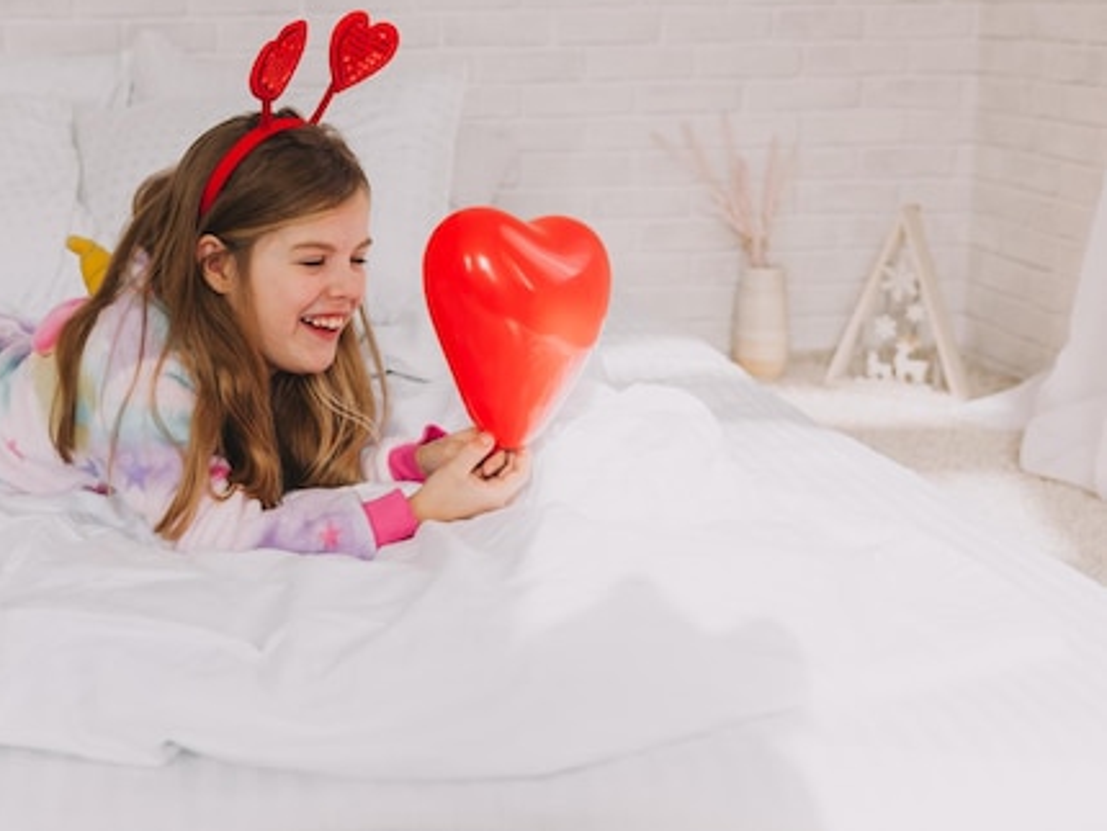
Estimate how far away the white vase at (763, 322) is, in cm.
342.4
